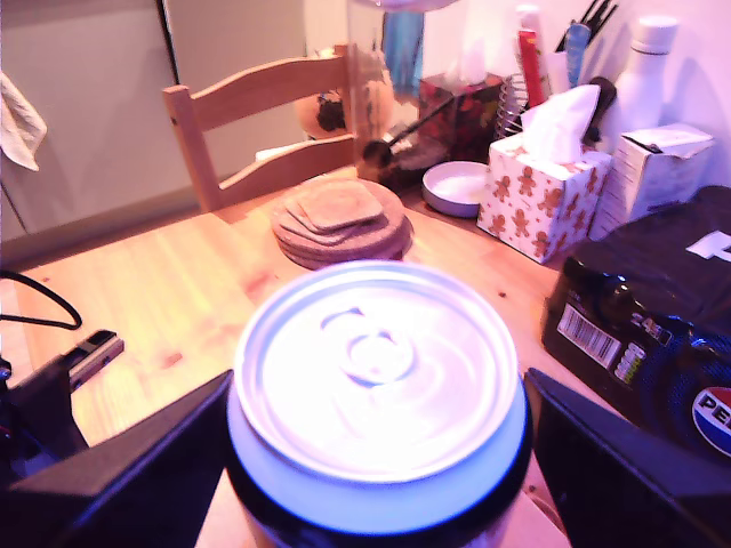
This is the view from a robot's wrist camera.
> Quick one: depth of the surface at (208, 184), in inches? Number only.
29.8
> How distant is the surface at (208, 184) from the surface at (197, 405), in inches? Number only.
27.6
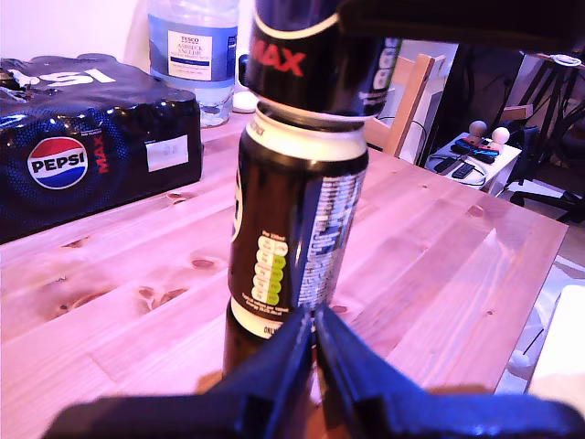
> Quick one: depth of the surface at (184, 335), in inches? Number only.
14.4
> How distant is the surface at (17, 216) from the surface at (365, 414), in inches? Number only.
18.5
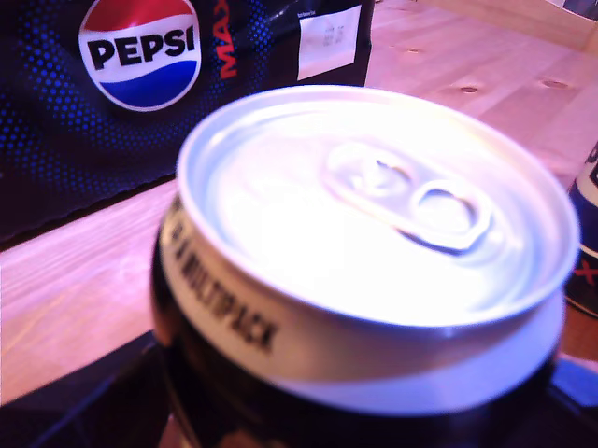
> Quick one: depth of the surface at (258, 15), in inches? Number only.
9.1
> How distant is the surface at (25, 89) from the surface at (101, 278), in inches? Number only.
3.2
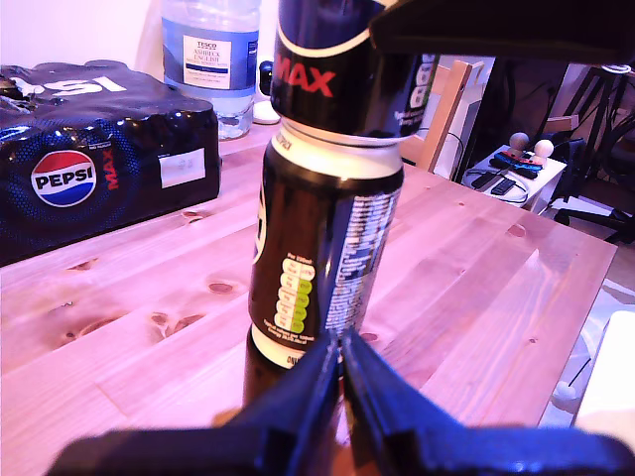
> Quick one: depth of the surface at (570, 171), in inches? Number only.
97.1
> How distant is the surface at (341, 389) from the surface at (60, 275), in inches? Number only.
15.8
